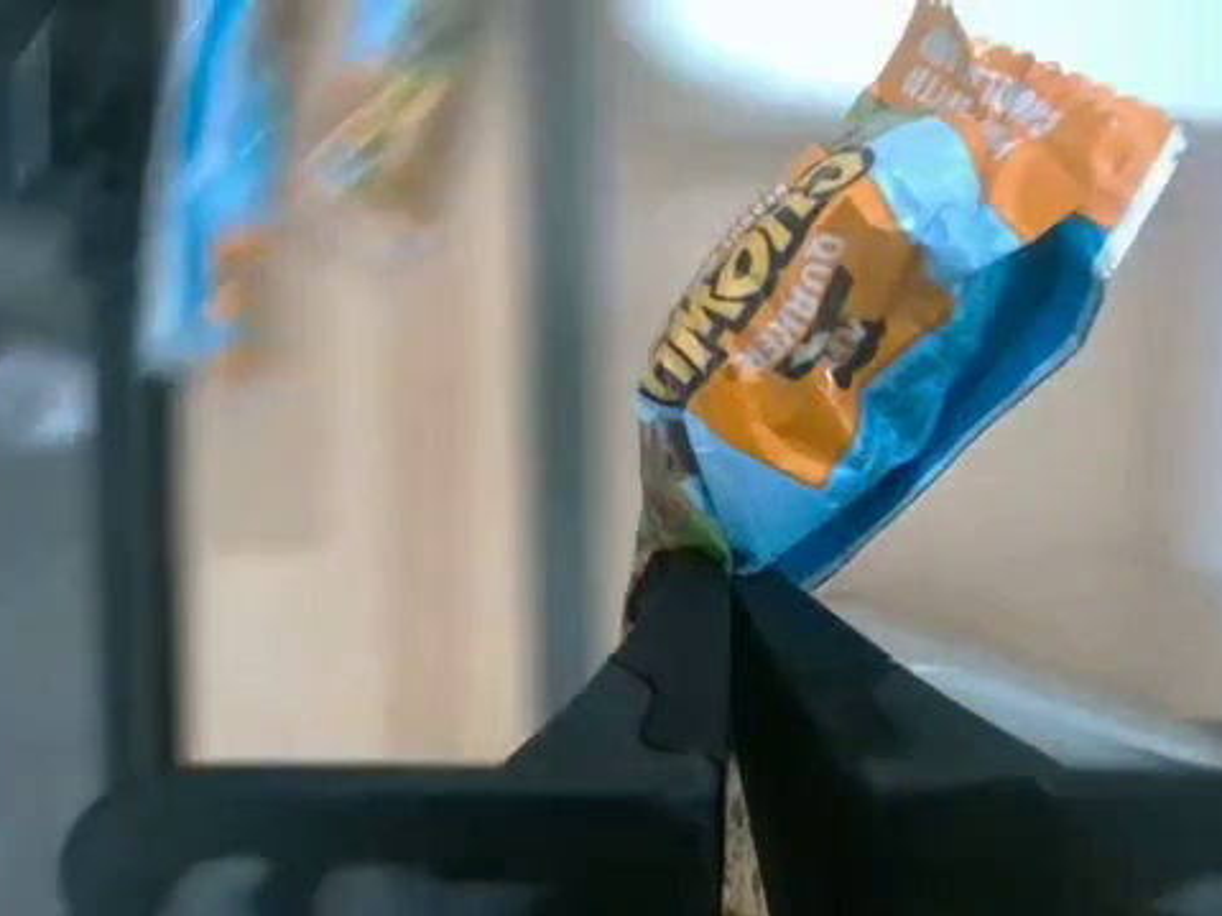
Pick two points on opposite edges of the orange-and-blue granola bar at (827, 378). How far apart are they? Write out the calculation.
Physical size ≈ 6.8 cm
Opposite edges: (690, 544), (1081, 76)
Size in pixels = √((1081 - 690)² + (544 - 76)²) = 610 px
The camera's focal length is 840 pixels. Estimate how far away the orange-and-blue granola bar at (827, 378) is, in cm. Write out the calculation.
Distance from the camera = focal length · physical size / size in pixels = 840 · 6.8 / 610 = 9.4 cm
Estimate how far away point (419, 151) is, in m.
0.268
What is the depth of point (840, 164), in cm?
9.2
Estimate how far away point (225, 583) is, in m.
0.285
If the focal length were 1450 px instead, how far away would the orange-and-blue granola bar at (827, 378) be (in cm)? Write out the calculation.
Distance from the camera = focal length · physical size / size in pixels = 1450 · 6.8 / 610 = 16.2 cm
